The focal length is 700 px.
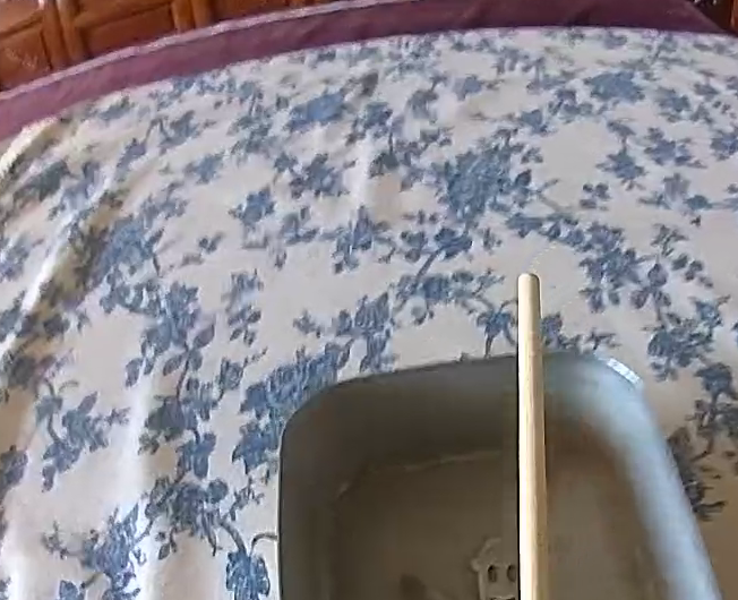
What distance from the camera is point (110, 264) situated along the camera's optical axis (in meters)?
0.427

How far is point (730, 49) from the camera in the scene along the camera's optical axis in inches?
23.88

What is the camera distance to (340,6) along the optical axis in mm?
1166

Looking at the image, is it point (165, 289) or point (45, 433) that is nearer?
point (45, 433)

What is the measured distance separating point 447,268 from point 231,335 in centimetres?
11.5

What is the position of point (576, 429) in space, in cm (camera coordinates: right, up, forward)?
(7.9, -4.8, 25.3)

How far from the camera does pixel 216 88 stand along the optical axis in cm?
62.4

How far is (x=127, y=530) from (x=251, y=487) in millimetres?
58

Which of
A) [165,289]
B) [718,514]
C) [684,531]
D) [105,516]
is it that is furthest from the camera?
[165,289]

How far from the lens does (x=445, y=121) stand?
497 millimetres

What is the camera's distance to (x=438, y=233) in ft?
1.244

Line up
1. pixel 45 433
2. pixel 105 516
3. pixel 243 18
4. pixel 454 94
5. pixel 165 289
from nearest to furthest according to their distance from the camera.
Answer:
pixel 105 516
pixel 45 433
pixel 165 289
pixel 454 94
pixel 243 18

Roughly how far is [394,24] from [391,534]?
0.942 meters

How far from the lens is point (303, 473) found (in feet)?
0.755

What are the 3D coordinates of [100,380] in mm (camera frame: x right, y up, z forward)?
(-141, -33, 346)

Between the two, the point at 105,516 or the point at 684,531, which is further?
the point at 105,516

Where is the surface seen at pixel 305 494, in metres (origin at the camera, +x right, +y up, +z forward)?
(-0.022, -0.064, 0.227)

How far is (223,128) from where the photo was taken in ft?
1.798

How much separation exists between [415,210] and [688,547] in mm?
274

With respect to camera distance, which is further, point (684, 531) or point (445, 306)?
point (445, 306)

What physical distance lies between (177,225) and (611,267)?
0.268m

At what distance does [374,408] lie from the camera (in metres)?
0.247

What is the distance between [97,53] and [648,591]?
54.03 inches
